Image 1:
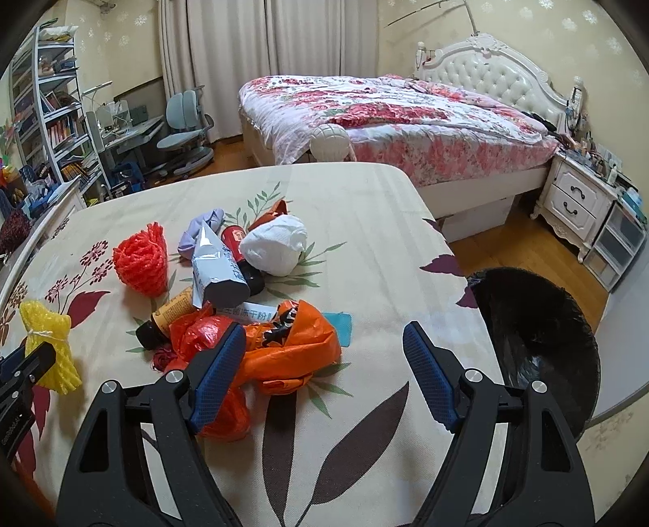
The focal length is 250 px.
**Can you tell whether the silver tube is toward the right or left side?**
Left.

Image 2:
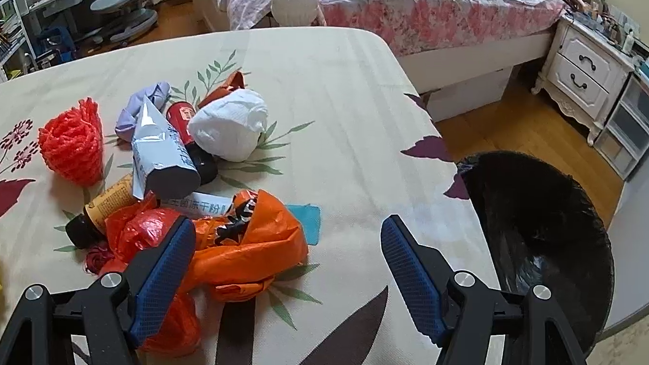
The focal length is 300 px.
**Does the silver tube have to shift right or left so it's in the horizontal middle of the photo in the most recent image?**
Right.

